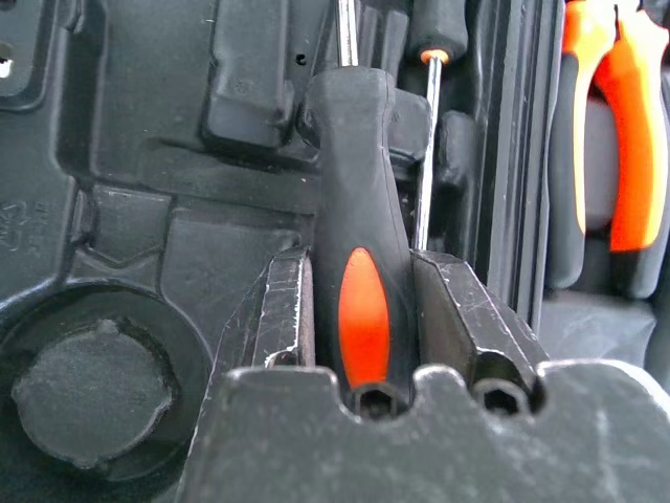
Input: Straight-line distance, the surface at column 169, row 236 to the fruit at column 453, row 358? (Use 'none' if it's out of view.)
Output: none
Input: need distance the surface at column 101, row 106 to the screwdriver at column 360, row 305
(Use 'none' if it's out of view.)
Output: Approximately 84 millimetres.
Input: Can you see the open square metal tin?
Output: Nope
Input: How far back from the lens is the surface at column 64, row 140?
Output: About 93 millimetres from the camera.
